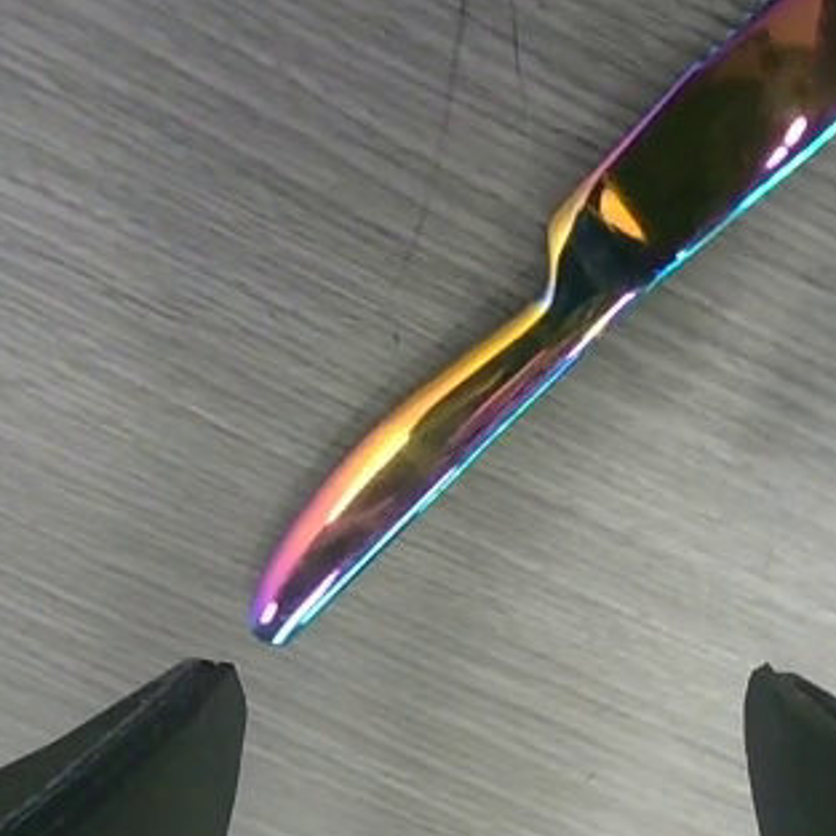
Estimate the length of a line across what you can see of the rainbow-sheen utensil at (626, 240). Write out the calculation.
Physical size ≈ 1.9 cm
Endpoints: (578, 188), (661, 278)
Size in the image = √((661 − 578)² + (278 − 188)²) = 122 px
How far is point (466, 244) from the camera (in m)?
0.17
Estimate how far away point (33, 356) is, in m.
0.19
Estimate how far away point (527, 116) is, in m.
0.15
